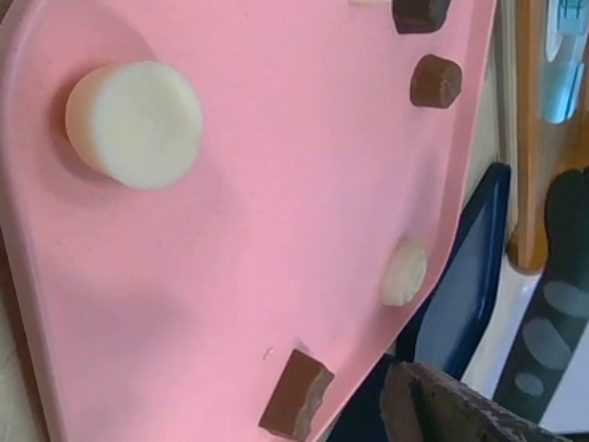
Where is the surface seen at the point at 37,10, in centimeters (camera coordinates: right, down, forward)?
(-4.7, -3.8, 12.3)

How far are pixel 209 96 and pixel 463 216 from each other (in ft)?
1.117

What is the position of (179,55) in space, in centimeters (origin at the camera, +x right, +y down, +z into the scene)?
(-3.0, -4.2, 17.7)

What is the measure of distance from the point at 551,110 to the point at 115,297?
0.443 m

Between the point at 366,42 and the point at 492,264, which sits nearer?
the point at 366,42

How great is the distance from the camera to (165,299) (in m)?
0.199

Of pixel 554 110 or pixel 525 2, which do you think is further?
pixel 554 110

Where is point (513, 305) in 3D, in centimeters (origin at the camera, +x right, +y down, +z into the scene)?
(25.5, 10.1, 83.2)

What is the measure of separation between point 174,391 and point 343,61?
0.135 m

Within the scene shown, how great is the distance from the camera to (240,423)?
0.872 ft

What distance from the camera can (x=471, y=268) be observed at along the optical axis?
0.549m

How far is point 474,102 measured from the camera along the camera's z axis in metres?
0.394

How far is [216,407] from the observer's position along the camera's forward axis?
0.244 m

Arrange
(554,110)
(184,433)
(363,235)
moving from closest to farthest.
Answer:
(184,433), (363,235), (554,110)

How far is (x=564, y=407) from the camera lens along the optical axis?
2.798 ft

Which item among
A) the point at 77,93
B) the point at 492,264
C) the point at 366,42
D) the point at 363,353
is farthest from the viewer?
the point at 492,264

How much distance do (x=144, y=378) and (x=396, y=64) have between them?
7.04 inches

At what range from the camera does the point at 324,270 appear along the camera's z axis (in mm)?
299

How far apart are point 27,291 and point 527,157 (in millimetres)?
463

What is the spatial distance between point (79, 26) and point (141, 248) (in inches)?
2.46

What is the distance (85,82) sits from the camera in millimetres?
143

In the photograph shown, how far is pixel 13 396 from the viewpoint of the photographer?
15.6 cm

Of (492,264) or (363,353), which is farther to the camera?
(492,264)
